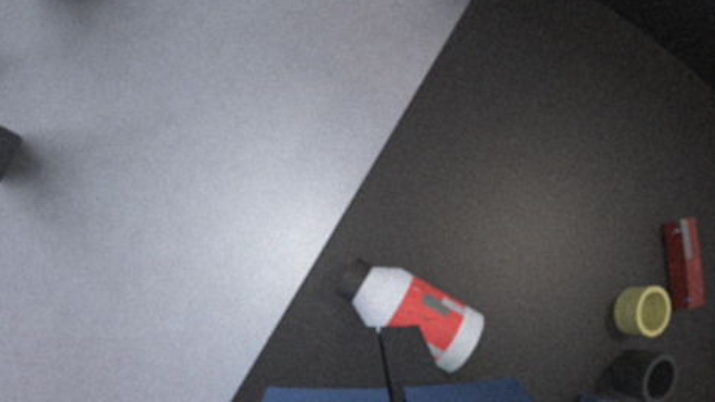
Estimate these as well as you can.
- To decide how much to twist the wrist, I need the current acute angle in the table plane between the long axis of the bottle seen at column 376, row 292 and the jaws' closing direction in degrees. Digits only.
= 32
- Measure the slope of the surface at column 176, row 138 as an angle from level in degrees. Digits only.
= 0
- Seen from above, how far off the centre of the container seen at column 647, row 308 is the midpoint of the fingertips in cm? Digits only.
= 23.5
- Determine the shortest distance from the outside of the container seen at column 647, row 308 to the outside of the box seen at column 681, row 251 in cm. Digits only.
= 3.5
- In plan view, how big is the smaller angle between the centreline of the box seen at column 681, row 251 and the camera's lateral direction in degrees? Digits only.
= 85
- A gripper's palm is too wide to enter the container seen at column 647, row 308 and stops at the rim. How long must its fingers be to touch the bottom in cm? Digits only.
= 2.8
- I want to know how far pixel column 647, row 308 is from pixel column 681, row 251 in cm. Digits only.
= 6.1
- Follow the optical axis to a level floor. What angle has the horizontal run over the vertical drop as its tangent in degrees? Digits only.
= 13
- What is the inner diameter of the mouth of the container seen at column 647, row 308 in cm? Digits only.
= 3.3
